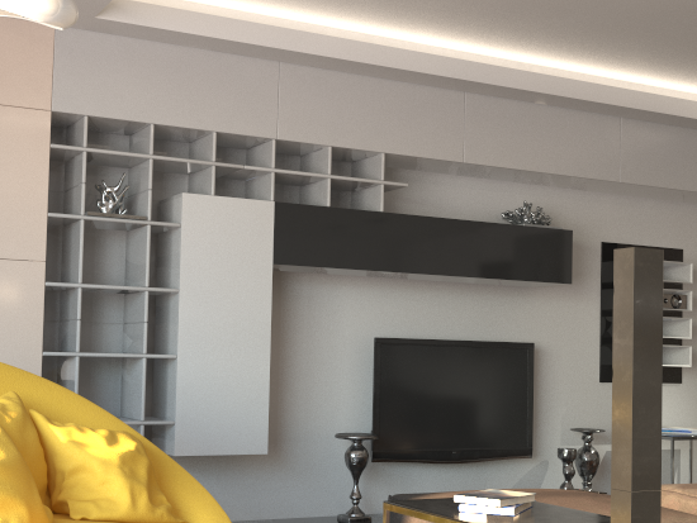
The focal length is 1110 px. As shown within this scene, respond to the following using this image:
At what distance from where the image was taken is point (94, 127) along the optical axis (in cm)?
555

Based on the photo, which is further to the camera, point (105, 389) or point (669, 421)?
point (669, 421)

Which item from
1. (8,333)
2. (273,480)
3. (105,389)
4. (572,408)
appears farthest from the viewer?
(572,408)

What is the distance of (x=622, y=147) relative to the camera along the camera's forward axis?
6.80 meters

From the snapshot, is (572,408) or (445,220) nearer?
(445,220)

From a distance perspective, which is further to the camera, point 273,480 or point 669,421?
point 669,421

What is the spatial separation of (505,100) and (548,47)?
0.47m

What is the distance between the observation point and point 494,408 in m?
6.53

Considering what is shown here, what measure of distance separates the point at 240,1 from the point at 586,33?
178cm

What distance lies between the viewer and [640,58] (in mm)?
6205

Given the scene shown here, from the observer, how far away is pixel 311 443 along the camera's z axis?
612cm

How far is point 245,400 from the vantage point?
555cm

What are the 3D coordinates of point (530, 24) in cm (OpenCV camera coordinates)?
(92, -119, 564)

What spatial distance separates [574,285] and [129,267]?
2.91 m

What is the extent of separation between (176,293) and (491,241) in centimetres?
187

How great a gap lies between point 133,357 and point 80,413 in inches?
56.6

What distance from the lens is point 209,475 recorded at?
19.1ft

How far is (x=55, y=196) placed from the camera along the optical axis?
5544 millimetres

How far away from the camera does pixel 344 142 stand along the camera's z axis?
19.4ft

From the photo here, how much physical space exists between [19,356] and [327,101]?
2044 millimetres

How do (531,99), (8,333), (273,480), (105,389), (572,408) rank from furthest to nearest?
1. (572,408)
2. (531,99)
3. (273,480)
4. (105,389)
5. (8,333)

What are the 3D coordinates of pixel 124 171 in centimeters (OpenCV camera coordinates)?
(-114, -46, 571)

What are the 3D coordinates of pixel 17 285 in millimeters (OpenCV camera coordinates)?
(-1499, 111, 5075)
